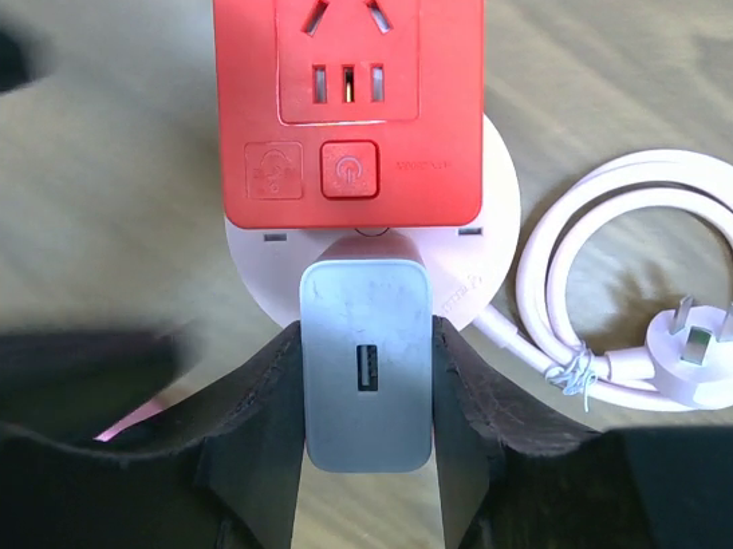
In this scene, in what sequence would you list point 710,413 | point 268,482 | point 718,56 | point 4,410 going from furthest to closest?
point 710,413
point 718,56
point 268,482
point 4,410

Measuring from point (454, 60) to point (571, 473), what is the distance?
0.312 ft

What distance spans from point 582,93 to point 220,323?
166mm

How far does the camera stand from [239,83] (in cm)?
11.5

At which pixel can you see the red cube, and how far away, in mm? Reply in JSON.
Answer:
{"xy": [349, 87], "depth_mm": 116}

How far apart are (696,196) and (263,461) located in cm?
18.4

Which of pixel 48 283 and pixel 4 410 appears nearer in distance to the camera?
pixel 4 410

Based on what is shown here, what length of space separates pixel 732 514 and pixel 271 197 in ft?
0.341

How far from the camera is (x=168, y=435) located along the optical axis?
2.97 inches

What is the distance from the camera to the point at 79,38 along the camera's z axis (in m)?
0.201

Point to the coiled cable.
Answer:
(655, 287)

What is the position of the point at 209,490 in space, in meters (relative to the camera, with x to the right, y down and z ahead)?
(-0.020, 0.027, 0.067)

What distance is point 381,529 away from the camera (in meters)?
0.226

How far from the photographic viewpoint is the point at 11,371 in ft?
0.222

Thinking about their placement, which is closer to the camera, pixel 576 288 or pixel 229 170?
pixel 229 170

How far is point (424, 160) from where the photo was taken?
11.6cm

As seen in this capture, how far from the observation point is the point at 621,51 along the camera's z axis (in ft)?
0.617

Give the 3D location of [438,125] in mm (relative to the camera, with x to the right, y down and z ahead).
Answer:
(16, -33, 114)

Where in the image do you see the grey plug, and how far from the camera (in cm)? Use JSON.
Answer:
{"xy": [363, 401], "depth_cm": 13.0}

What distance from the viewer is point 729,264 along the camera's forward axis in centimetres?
19.9

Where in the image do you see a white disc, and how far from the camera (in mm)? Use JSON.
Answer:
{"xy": [495, 206], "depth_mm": 176}
